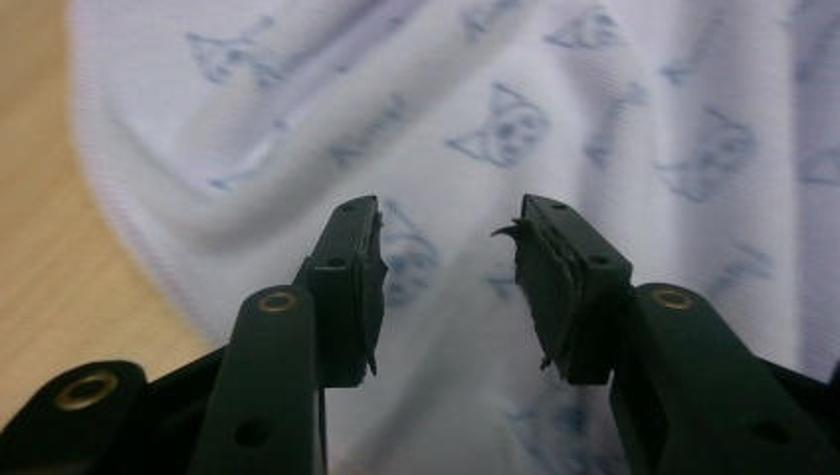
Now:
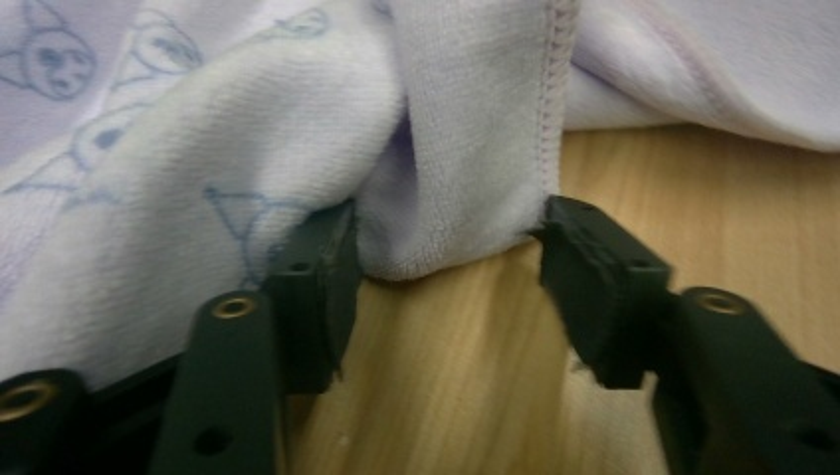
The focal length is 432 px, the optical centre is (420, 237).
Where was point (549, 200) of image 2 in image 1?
on the gripper
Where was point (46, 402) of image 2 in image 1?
on the gripper
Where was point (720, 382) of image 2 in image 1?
on the gripper
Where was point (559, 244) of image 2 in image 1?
on the gripper
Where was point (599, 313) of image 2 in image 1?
on the gripper
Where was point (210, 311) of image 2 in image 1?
on the gripper
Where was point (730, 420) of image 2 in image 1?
on the gripper
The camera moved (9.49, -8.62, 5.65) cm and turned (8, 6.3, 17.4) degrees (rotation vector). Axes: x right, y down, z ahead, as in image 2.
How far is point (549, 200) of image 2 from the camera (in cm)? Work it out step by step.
Match in image 1: it moves with the camera, so can't triangulate
Depth ≈ 10.2 cm
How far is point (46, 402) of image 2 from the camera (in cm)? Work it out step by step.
Match in image 1: it moves with the camera, so can't triangulate
Depth ≈ 5.9 cm
